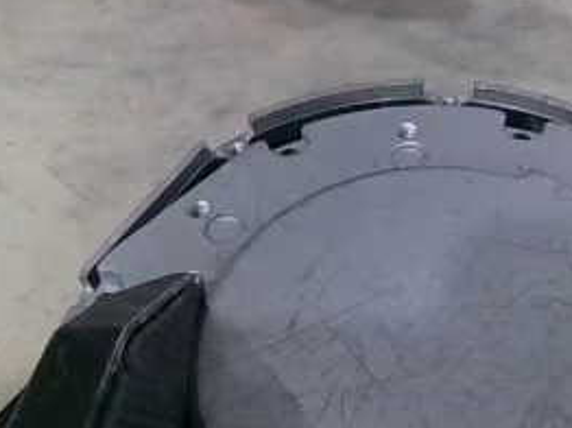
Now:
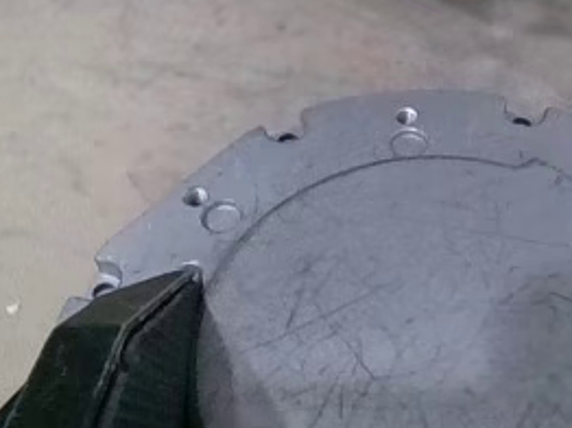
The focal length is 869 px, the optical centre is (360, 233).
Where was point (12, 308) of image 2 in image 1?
out of view
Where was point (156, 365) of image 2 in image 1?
on the gripper
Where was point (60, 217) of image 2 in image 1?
out of view
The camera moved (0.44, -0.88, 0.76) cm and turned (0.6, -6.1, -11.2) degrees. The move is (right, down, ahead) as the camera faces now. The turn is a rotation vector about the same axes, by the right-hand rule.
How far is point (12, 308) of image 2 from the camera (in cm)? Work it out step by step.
Match in image 1: out of view, so can't triangulate
Depth ≈ 13.2 cm
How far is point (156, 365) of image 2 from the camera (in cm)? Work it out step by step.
Match in image 1: it moves with the camera, so can't triangulate
Depth ≈ 8.4 cm
